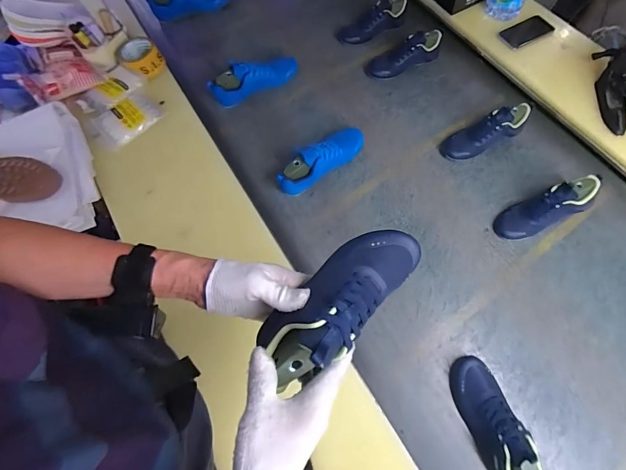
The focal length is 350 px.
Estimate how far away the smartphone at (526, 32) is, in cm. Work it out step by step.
Edge pixels: (504, 41), (547, 21)
Real size across the line of sight ≈ 14.2 cm
Size in pixels = √((547 - 504)² + (41 - 21)²) = 47 px
Depth = focal length · real size / size in pixels = 350 · 14.2 / 47 = 105.7 cm
